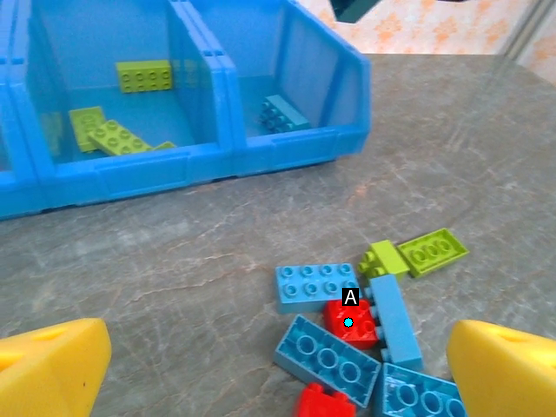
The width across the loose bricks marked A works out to 36 millimetres.
